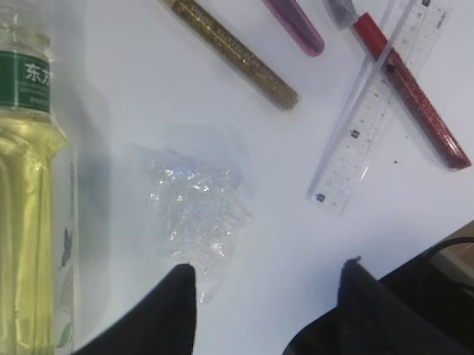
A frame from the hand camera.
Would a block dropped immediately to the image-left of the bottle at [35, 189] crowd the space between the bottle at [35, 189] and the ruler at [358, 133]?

no

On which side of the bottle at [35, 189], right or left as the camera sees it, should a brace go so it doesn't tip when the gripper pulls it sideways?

right

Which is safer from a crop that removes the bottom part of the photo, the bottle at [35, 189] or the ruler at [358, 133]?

the ruler

